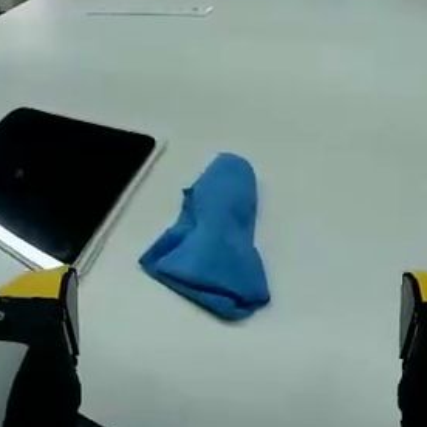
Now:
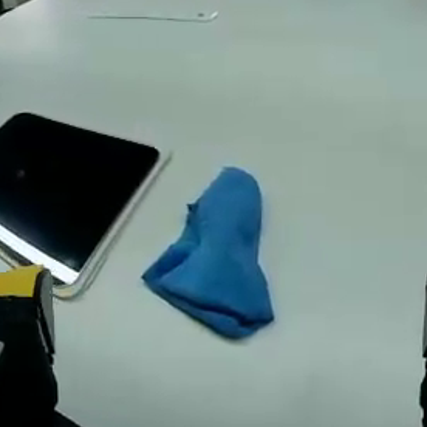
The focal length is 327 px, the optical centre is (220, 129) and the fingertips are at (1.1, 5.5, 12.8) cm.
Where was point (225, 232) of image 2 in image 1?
[219, 215]
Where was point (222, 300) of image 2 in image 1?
[218, 282]
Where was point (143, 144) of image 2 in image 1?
[139, 133]
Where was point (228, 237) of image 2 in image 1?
[223, 220]
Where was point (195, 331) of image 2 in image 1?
[191, 313]
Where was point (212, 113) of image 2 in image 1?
[207, 104]
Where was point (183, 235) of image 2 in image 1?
[179, 220]
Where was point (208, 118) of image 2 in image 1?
[202, 108]
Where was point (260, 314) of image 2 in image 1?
[257, 295]
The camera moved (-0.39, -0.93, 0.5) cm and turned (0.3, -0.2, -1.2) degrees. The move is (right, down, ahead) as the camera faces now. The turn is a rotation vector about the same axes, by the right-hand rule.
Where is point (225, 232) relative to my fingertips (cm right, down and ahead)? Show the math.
Match in image 1: (219, 215)
Lens distortion: too large to triangulate
Estimated depth ≈ 20.7 cm
Right of the camera ≈ 0.3 cm
Down from the camera ≈ 6.8 cm
From the fingertips = (right, down, depth) − fingertips = (0.3, 6.8, 20.7) − (1.1, 5.5, 12.8) = (-0.8, 1.3, 7.9) cm
Between the fingers? no
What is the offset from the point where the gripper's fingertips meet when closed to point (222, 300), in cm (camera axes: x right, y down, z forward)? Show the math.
Match in image 1: (218, 282)
Lens distortion: too large to triangulate
Estimated depth ≈ 17.3 cm
Right of the camera ≈ 0.1 cm
Down from the camera ≈ 10.1 cm
From the fingertips = (right, down, depth) − fingertips = (0.1, 10.1, 17.3) − (1.1, 5.5, 12.8) = (-1.0, 4.6, 4.5) cm
Between the fingers? no
